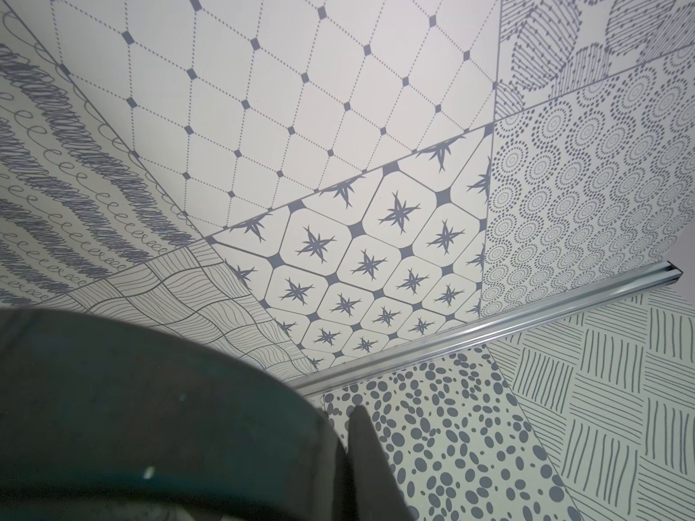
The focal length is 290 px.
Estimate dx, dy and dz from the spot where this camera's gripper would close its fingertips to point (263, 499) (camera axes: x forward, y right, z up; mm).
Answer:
(-45, -11, 10)

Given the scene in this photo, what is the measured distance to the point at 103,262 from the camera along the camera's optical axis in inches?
12.84

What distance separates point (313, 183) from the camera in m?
0.314

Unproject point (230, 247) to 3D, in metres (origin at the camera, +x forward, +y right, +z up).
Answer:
(0.349, -0.143, 0.015)

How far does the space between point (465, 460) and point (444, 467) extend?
0.118 ft

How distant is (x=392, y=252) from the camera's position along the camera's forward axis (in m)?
0.413

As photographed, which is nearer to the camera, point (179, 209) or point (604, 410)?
point (179, 209)

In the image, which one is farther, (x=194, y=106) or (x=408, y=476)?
(x=408, y=476)

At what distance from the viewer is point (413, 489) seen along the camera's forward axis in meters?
0.473

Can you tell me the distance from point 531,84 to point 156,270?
453mm

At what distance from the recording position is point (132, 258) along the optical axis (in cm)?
33.0

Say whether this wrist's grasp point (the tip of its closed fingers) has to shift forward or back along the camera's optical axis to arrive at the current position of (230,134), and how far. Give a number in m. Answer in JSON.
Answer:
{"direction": "forward", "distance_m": 0.166}

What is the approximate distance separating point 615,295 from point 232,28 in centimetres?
70.3

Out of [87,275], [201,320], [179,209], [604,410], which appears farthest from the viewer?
[604,410]

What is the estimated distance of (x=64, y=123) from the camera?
9.02 inches

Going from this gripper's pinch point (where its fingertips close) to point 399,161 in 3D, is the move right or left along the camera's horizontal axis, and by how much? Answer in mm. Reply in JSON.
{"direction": "right", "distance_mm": 59}

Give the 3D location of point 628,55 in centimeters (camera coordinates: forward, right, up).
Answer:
(29.0, 27.1, 18.5)

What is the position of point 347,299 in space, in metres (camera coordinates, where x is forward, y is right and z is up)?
(0.466, -0.001, -0.057)

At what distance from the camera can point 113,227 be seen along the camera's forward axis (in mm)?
300

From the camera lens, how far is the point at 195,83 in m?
0.230

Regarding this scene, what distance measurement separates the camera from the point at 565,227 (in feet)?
1.466

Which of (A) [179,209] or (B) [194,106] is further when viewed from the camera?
(A) [179,209]

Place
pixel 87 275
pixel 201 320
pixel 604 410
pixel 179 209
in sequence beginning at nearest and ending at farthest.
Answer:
pixel 179 209, pixel 87 275, pixel 201 320, pixel 604 410

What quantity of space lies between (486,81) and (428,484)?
1.720 feet

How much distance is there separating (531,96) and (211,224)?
35.8 centimetres

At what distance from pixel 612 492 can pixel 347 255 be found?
1.525ft

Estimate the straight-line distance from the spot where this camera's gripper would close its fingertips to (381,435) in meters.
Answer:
0.505
